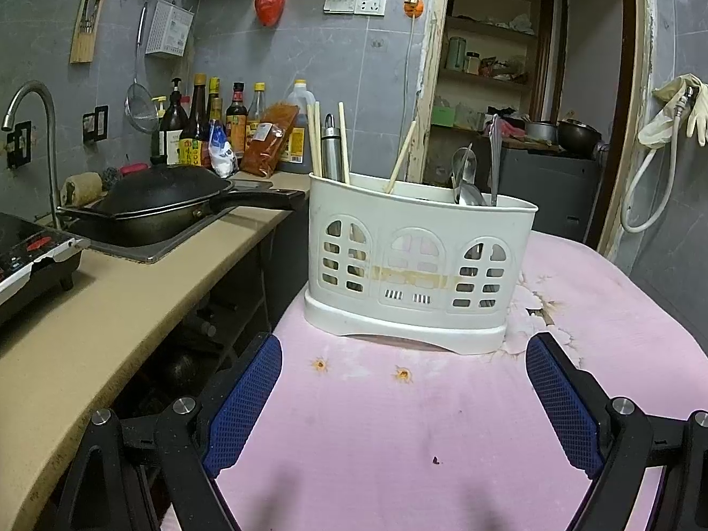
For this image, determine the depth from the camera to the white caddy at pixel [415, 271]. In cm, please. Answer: ~24.6 centimeters
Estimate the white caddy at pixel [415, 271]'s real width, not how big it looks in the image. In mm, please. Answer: ~172 millimeters
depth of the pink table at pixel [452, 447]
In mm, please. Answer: ~177 millimeters
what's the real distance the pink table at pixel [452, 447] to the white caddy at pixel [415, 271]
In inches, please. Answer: ~5.1 inches
